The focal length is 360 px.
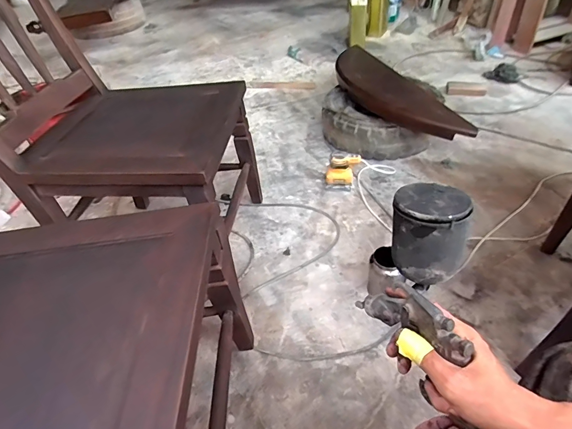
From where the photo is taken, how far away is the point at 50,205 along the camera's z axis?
0.880m

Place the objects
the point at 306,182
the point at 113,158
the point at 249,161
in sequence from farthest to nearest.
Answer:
1. the point at 306,182
2. the point at 249,161
3. the point at 113,158

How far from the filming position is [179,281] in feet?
1.738

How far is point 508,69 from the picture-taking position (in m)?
2.132

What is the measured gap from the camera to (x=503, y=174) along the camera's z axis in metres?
1.396

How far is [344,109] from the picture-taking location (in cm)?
159.9

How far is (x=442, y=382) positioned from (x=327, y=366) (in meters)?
0.599

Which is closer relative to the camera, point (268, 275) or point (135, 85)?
point (268, 275)

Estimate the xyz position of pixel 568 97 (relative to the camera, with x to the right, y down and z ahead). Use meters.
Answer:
(1.419, -0.587, 1.771)

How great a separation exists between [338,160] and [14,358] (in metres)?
1.140

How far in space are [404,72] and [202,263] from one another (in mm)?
2296

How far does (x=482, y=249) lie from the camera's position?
111.6 cm

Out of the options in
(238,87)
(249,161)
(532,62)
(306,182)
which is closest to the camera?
(238,87)

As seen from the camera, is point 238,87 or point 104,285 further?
point 238,87

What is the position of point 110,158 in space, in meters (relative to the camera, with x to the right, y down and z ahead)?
(-0.391, -0.126, 0.827)

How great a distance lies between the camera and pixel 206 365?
92.5cm

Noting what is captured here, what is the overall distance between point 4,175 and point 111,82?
176.5 centimetres

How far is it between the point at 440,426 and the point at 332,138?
1357mm

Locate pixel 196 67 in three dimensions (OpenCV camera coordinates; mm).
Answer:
(-592, -981, 2446)

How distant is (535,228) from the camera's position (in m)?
1.145

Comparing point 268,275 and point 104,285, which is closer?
point 104,285

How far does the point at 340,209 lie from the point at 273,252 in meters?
0.309

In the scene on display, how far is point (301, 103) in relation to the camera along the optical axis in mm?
2087
